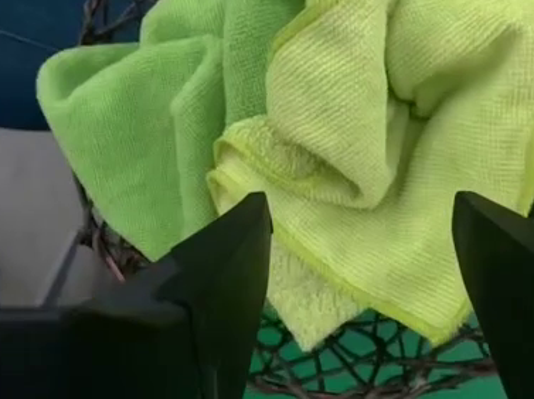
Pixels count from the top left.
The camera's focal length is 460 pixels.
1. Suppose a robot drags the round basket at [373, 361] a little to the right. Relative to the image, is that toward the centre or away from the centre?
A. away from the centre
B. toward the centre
A
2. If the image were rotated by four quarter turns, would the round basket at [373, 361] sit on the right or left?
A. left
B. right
B
